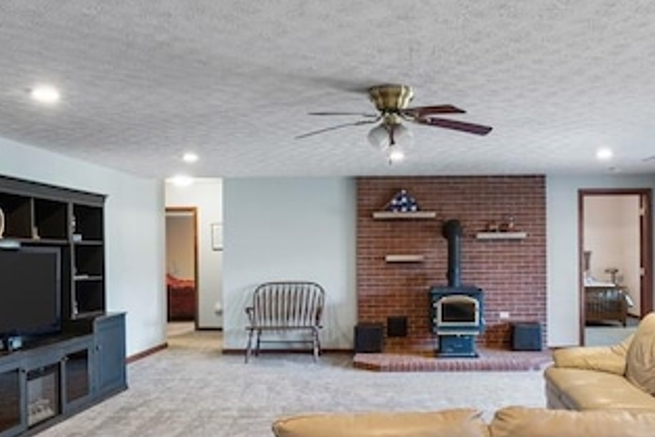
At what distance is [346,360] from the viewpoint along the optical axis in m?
7.19

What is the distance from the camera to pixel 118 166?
6.93m

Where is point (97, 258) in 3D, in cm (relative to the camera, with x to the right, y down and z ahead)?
(-219, 40, 608)

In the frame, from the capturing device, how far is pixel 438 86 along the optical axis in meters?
3.53

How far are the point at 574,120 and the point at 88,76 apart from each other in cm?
327

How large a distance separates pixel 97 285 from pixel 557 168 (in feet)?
17.1

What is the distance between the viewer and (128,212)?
7507mm

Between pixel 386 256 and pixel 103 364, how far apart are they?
11.7 feet

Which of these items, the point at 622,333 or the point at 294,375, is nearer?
the point at 294,375

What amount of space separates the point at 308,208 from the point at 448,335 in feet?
8.12

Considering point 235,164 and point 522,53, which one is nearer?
point 522,53

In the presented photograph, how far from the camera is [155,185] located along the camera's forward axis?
833 cm

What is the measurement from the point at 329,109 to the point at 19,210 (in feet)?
8.75

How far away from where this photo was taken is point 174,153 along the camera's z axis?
5.97 metres

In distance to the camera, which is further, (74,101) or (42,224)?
(42,224)

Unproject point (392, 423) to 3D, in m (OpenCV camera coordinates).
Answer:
(0.20, 0.61, 1.76)

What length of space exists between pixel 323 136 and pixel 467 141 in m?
1.26

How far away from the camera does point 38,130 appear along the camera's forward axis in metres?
4.94

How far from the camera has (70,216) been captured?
550cm

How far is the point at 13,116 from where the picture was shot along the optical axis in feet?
14.6

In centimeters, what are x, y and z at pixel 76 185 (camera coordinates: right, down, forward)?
(-250, -32, 642)

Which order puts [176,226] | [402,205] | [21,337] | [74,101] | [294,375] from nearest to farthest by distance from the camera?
1. [74,101]
2. [21,337]
3. [294,375]
4. [402,205]
5. [176,226]

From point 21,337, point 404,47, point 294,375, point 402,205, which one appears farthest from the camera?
point 402,205
